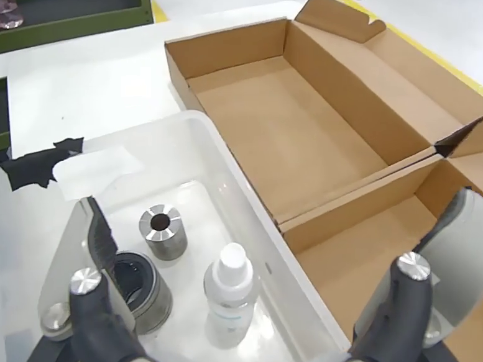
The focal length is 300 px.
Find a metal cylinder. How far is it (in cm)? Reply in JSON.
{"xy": [162, 232], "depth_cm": 27.0}
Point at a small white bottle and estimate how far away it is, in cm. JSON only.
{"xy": [229, 292], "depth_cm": 18.4}
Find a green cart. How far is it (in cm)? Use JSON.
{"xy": [74, 25], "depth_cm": 86.8}
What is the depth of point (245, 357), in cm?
25.9
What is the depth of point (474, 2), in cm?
248.6
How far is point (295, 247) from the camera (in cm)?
29.4
